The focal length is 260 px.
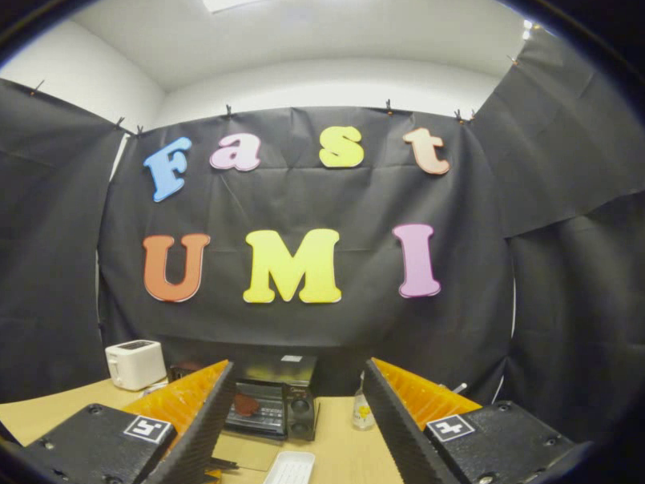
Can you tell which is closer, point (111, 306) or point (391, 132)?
point (111, 306)

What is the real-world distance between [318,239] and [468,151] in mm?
912

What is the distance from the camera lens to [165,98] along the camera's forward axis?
67.96 inches

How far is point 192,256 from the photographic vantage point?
0.917m

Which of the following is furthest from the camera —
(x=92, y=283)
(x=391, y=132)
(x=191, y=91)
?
(x=191, y=91)

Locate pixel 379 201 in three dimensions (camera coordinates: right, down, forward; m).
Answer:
(0.225, -0.182, 0.983)

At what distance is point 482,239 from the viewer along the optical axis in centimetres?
91.0

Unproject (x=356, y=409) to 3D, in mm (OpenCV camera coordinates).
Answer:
(97, 452, 490)

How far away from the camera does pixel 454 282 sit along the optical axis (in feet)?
2.896

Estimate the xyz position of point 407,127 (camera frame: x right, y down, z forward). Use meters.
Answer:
(0.436, -0.657, 1.121)

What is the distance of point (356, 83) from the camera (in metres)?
1.598

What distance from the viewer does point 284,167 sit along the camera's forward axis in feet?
3.429

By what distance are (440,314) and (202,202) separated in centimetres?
107.6

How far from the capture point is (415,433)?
6.6 centimetres

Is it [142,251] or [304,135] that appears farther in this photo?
[304,135]

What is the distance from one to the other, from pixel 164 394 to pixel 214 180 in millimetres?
1089

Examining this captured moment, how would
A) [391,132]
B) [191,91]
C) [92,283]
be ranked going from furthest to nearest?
[191,91] → [391,132] → [92,283]

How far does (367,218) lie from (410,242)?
19.4 centimetres

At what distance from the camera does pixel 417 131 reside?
109.9 cm

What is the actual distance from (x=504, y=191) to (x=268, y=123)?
114.4cm

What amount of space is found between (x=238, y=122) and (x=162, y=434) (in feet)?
4.511

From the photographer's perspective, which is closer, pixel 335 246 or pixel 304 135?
pixel 335 246

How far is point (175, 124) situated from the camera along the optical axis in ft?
3.612
